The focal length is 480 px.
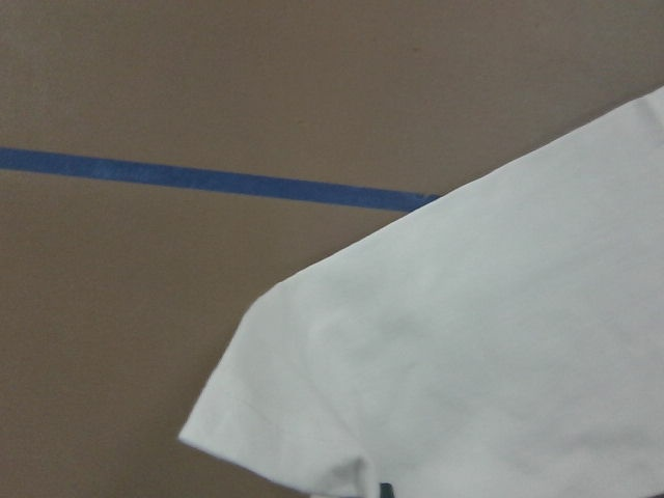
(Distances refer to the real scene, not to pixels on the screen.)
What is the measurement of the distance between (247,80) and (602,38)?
0.594ft

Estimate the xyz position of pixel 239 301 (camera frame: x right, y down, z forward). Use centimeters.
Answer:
(-4.3, 2.3, 22.4)

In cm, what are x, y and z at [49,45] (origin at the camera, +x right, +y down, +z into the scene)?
(-14.0, -10.2, 23.7)

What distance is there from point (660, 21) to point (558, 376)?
19.0 cm

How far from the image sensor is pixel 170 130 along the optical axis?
0.231 meters

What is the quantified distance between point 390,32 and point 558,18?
0.087m

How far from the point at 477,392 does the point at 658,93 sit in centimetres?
17.0

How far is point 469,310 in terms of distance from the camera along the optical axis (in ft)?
0.724

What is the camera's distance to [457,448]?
21.5cm

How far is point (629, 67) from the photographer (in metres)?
0.244

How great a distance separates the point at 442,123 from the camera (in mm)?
236

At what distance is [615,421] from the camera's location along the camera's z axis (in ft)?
0.702

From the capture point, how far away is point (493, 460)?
213mm

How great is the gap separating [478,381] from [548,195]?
94 mm

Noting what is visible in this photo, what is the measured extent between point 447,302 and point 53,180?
0.195m

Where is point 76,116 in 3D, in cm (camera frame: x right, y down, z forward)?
(-12.3, -6.5, 23.1)

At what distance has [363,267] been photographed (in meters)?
0.221

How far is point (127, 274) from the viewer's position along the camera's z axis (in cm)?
22.3
